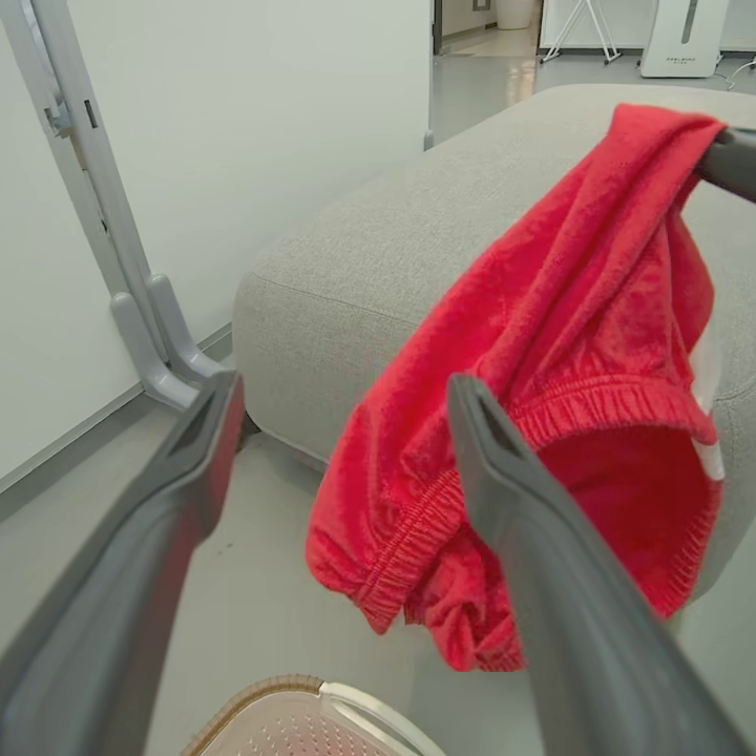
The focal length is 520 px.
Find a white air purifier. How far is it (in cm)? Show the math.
Position in the image: (681, 54)
Endpoints: (650, 38), (720, 38)
Apparent size = 720 - 650 = 70 px
Physical size ≈ 35.3 cm
Depth = focal length · physical size / apparent size = 520 · 35.3 / 70 = 262.2 cm
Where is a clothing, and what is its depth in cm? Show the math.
Position in the image: (569, 318)
Endpoints: (448, 662), (699, 115)
Apparent size = √((699 - 448)² + (662 - 115)²) = 602 px
Physical size ≈ 20.2 cm
Depth = focal length · physical size / apparent size = 520 · 20.2 / 602 = 17.4 cm
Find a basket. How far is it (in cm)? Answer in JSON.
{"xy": [299, 715], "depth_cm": 41.2}
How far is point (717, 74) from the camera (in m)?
2.796
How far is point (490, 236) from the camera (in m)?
0.524
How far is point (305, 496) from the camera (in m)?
0.722
